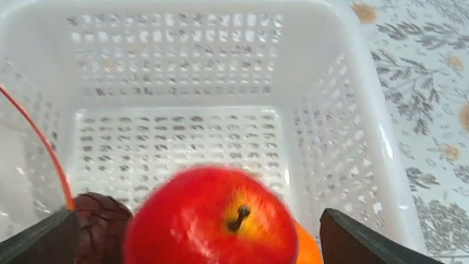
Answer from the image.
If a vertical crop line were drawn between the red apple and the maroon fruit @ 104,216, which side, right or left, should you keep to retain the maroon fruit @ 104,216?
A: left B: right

A

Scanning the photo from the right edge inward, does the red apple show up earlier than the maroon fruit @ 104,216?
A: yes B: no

A

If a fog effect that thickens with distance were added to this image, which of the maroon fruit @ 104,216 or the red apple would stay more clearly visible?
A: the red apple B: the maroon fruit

A

